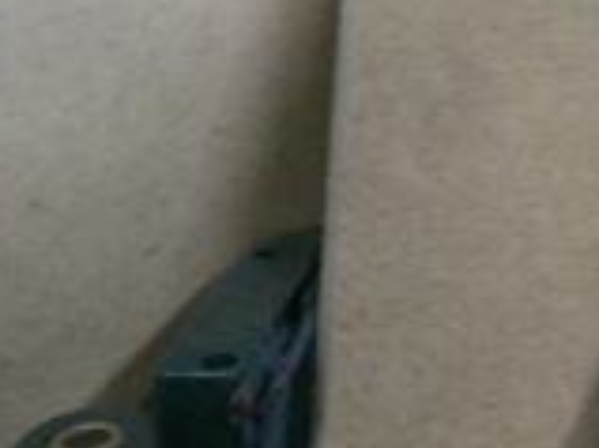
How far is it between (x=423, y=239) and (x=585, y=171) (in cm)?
2.2

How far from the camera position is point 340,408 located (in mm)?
80

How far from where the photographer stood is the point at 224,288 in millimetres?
92

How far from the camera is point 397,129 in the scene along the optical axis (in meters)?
0.094

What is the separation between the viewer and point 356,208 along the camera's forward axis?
9.0 cm

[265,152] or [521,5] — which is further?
[265,152]

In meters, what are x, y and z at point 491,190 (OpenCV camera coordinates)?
(0.022, -0.004, 0.090)

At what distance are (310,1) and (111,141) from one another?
0.128 feet

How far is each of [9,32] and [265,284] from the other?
0.166 ft

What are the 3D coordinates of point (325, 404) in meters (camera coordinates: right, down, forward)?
(0.003, 0.018, 0.081)

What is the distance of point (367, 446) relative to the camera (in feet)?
0.258

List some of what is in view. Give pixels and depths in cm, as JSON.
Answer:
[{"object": "stand", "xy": [484, 193], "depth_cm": 9.0}]

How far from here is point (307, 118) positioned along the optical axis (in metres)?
0.133

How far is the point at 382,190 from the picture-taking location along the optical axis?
0.091 meters

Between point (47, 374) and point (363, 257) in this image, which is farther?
point (47, 374)

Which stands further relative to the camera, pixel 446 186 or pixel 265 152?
pixel 265 152

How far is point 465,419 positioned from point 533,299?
1.5cm

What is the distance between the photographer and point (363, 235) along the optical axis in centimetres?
8.9
